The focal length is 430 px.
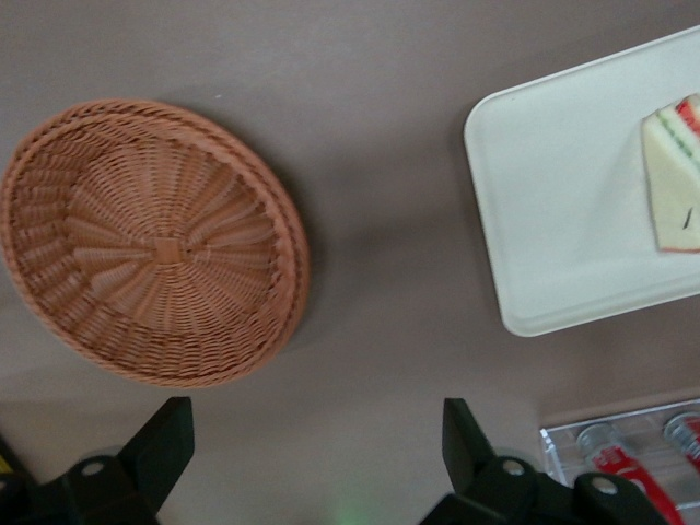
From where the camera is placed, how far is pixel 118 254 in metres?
0.443

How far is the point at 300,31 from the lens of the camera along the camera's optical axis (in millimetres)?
368

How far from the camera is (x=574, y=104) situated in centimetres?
38.7

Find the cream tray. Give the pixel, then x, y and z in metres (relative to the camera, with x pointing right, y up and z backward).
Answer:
[547,197], at (0.194, 0.071, -0.422)

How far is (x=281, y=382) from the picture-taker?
522 millimetres

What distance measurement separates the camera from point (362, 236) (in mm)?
444

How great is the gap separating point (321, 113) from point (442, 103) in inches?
4.44

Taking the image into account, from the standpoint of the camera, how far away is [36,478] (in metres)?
0.596

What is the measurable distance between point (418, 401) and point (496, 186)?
27.8 cm

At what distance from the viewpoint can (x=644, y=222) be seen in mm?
431

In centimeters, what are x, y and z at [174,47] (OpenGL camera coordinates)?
(-15.9, 19.6, -37.5)

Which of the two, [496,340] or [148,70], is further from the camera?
[496,340]

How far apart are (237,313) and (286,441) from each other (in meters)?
0.208

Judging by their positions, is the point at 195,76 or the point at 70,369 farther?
the point at 70,369

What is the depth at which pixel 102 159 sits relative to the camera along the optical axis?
402mm

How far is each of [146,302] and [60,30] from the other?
0.265m

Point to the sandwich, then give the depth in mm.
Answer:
(675, 178), 411 mm

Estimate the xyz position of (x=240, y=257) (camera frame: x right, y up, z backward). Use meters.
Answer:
(-0.116, 0.011, -0.438)

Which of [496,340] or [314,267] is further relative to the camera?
[496,340]

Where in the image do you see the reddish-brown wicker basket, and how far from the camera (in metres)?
(153, 246), 0.438 metres
